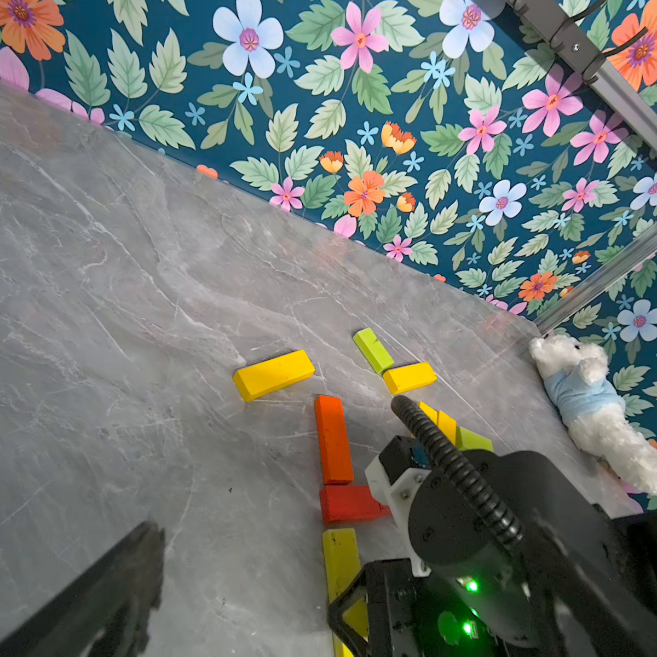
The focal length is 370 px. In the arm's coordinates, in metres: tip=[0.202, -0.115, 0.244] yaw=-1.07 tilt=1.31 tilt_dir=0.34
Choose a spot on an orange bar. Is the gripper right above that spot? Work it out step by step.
Orange bar: pixel (335, 457)
Going straight down, the gripper lands at: (160, 656)
Error right in the image ≈ 0.115 m
Error up in the image ≈ 0.154 m
Image right, in the arm's axes = (cos(yaw), sin(yaw)) = (cos(-1.07), sin(-1.07)) = (0.480, -0.877)
Image up, in the arm's axes = (-sin(yaw), cos(yaw)) = (0.877, 0.480)
Move = error right × image right + error up × image up = 0.115 × (0.480, -0.877) + 0.154 × (0.877, 0.480) = (0.190, -0.027) m
New position = tip + move = (0.202, -0.115) + (0.190, -0.027) = (0.392, -0.142) m
Distance to move = √(0.190² + (-0.027)²) = 0.192 m
Lined up (within 0.02 m)? 0.192 ≥ 0.02, so no
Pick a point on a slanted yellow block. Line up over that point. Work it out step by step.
Slanted yellow block: pixel (339, 539)
Going straight down, the gripper lands at: (160, 656)
Error right in the image ≈ 0.122 m
Error up in the image ≈ 0.081 m
Image right, in the arm's axes = (cos(yaw), sin(yaw)) = (cos(-1.07), sin(-1.07)) = (0.480, -0.877)
Image up, in the arm's axes = (-sin(yaw), cos(yaw)) = (0.877, 0.480)
Move = error right × image right + error up × image up = 0.122 × (0.480, -0.877) + 0.081 × (0.877, 0.480) = (0.130, -0.068) m
New position = tip + move = (0.202, -0.115) + (0.130, -0.068) = (0.332, -0.183) m
Distance to move = √(0.130² + (-0.068)²) = 0.147 m
Lined up already (within 0.02 m)? 0.147 ≥ 0.02, so no
